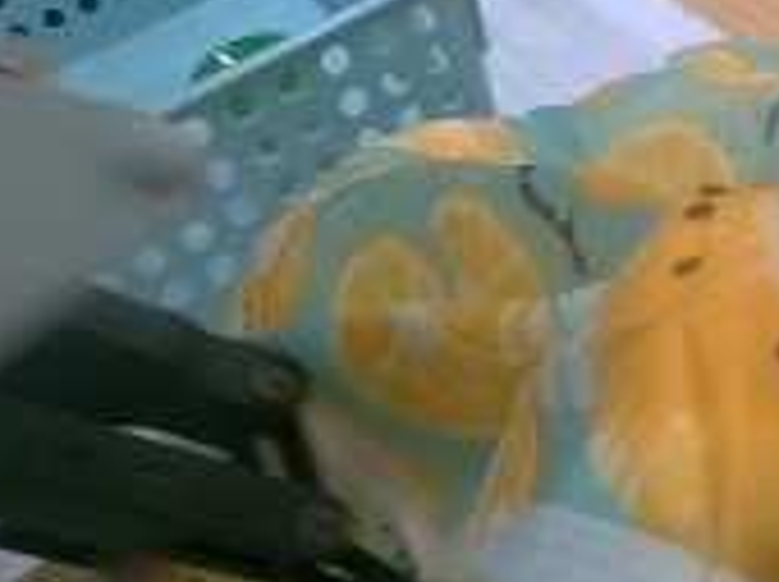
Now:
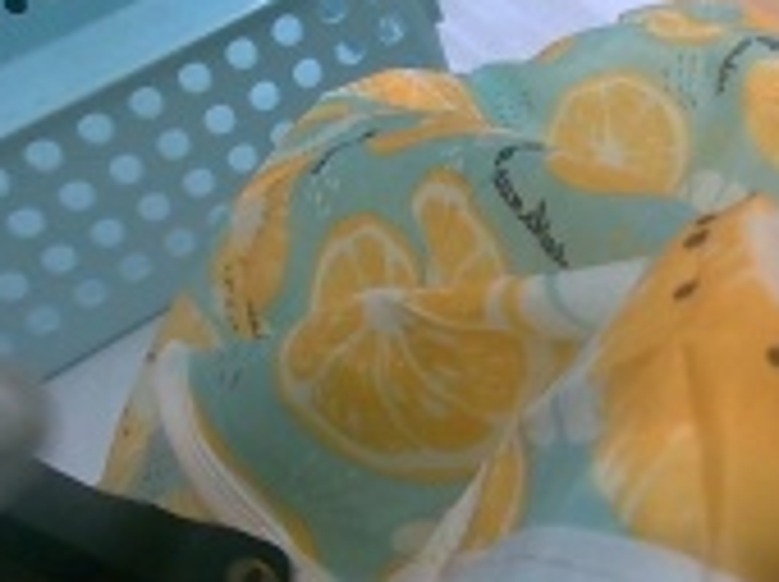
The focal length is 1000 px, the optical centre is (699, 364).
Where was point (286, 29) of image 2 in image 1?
[334, 59]
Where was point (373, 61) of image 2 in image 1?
[419, 93]
